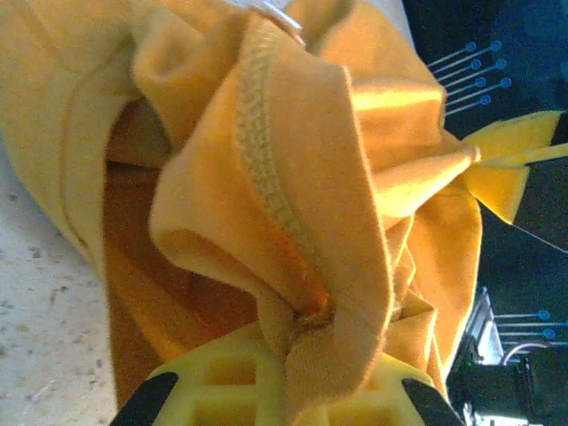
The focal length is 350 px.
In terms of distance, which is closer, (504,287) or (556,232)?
(556,232)

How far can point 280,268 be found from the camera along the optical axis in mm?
67

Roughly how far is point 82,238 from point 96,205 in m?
0.016

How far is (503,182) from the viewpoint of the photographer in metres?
0.192

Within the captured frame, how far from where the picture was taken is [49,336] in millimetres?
119

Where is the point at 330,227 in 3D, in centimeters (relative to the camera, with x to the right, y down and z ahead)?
(0.8, 0.3, 5.8)

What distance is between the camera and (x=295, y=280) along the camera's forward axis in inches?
2.62

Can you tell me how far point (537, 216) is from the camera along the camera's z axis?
0.188m

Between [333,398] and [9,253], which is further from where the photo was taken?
[9,253]

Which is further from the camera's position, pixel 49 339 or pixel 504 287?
pixel 504 287

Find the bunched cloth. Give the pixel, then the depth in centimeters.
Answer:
[293,177], 5.9 centimeters

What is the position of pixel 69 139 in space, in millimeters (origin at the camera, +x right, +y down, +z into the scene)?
(-63, -21, 101)

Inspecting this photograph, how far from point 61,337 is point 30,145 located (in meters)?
0.067

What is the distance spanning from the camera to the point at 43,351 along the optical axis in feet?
0.384

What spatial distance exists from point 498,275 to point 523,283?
0.043 metres

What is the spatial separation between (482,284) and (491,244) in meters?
0.087

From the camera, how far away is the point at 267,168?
0.200 ft

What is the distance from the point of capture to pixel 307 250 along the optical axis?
0.062 metres
